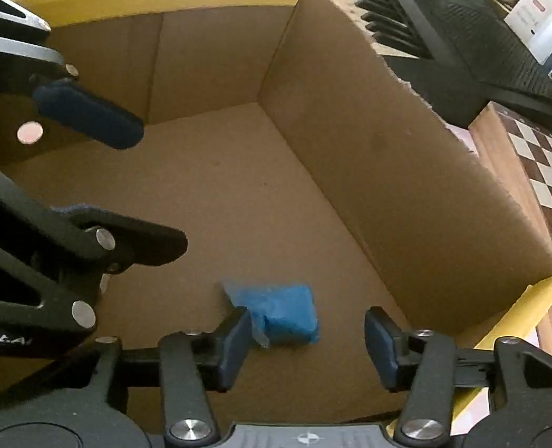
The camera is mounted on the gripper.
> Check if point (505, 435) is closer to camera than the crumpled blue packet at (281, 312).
yes
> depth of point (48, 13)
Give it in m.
0.150 metres
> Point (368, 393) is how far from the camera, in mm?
206 millimetres
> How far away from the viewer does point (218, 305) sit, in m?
0.213 metres
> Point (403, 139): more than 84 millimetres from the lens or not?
yes
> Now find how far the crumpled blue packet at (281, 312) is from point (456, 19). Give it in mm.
528 millimetres
